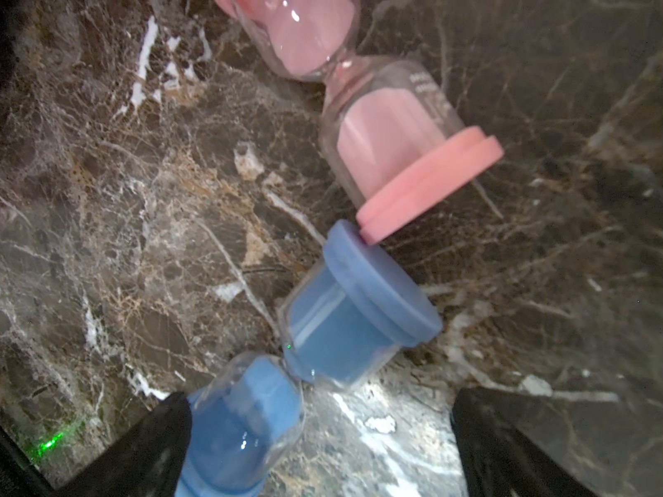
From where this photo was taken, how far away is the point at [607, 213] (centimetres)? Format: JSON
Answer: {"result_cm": 9.4}
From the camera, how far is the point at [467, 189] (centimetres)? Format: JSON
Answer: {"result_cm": 10.3}
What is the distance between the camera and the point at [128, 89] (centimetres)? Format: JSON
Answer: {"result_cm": 13.3}
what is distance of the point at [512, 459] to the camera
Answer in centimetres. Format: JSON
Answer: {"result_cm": 6.9}
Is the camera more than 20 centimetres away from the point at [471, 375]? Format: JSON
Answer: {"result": false}
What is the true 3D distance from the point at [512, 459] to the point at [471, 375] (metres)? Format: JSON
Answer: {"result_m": 0.040}
